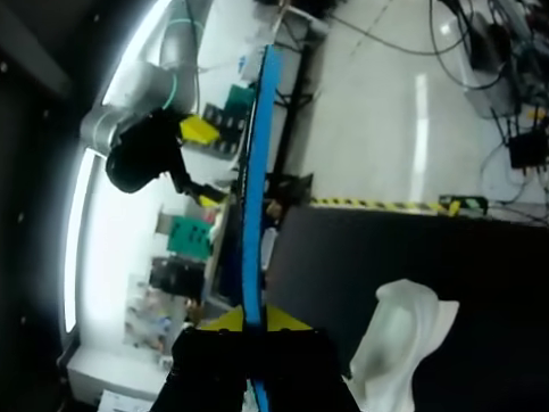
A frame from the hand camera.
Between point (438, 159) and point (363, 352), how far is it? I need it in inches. 47.2 in
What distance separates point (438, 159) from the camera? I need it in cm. 106.1 cm
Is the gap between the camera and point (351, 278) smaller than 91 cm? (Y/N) Y
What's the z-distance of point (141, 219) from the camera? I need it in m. 2.692 m
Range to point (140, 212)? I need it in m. 2.687 m
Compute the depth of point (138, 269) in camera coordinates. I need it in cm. 268.2 cm
